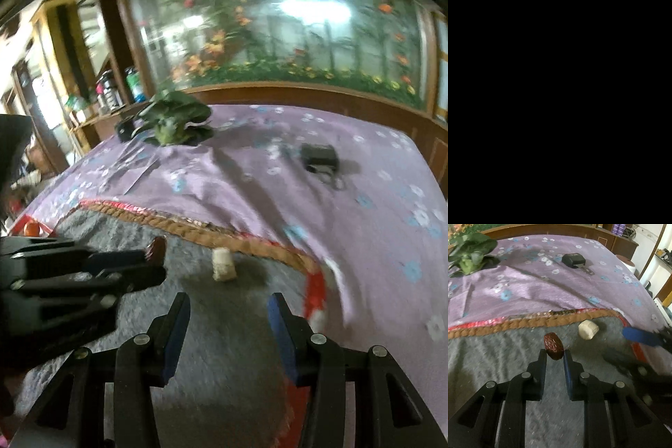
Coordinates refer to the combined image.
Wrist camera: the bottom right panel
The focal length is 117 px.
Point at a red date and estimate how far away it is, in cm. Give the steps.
Location: (553, 346)
Edges: (548, 332), (559, 359)
Apparent span = √((559 - 548)² + (359 - 332)²) = 29 px
Real span ≈ 3.1 cm
Distance = focal length · real span / apparent span = 117 · 3.1 / 29 = 12.5 cm
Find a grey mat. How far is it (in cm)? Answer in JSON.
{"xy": [498, 353], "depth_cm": 14.0}
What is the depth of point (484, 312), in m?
0.174
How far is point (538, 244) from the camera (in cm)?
34.8
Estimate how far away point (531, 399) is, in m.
0.065
